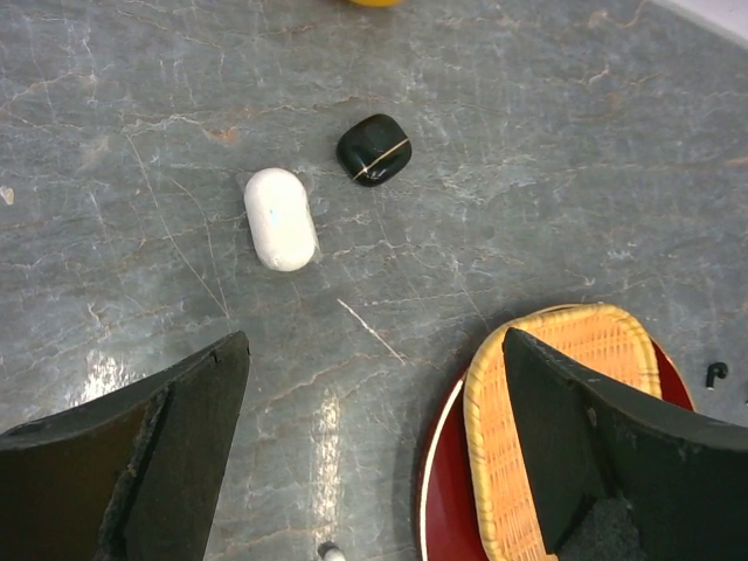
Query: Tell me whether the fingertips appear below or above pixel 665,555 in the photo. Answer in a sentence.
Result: The fingertips appear above pixel 665,555 in the photo.
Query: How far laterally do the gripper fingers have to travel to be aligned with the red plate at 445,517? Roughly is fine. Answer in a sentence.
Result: The TCP must translate sideways to align with the red plate at 445,517, by 5 cm to the right.
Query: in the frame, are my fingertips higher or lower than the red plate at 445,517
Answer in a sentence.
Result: The fingertips are higher in the frame.
